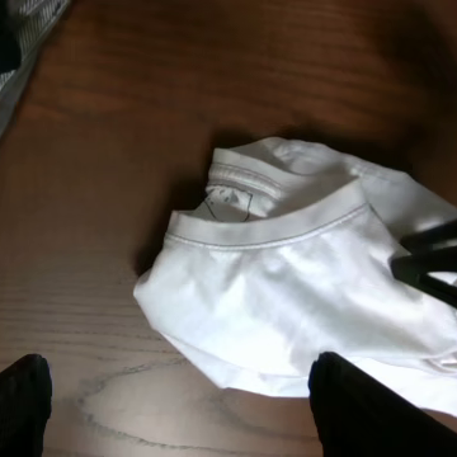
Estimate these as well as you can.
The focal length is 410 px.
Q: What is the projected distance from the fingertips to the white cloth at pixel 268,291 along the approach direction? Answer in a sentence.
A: Counting only the direction the gripper points, the white cloth at pixel 268,291 is ahead of the jaw tips by 145 mm.
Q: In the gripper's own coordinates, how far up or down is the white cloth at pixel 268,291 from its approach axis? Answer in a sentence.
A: The up/down offset of the white cloth at pixel 268,291 from the tool axis, in the gripper's frame, is 77 mm down.
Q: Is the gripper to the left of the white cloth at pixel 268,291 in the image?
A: Yes
